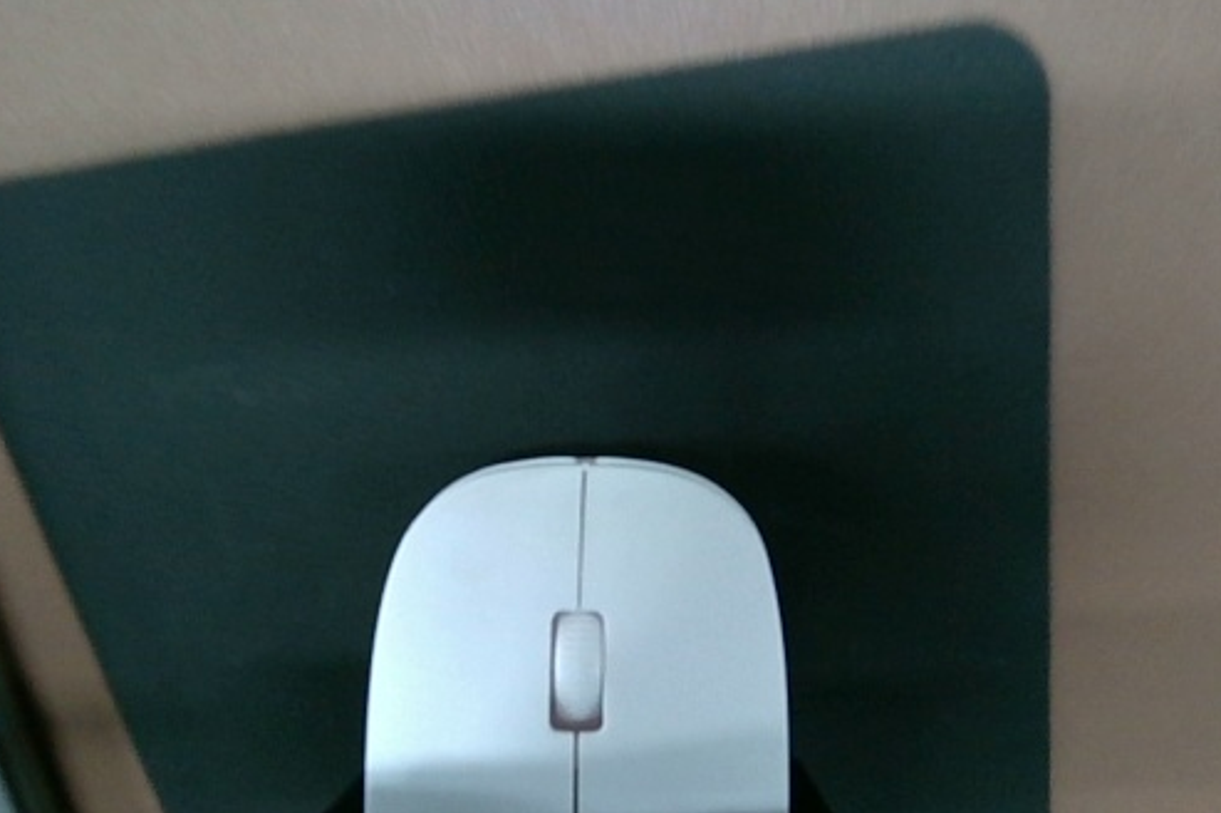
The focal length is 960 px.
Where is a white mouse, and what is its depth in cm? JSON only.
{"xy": [575, 739], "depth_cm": 13.1}
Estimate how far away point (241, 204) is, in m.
0.137
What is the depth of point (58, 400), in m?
0.148
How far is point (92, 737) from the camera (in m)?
0.172
